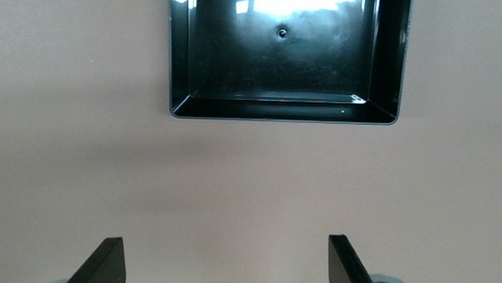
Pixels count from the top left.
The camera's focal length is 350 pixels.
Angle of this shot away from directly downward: 17 degrees
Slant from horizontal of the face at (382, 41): 83 degrees
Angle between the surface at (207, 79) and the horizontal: 0 degrees
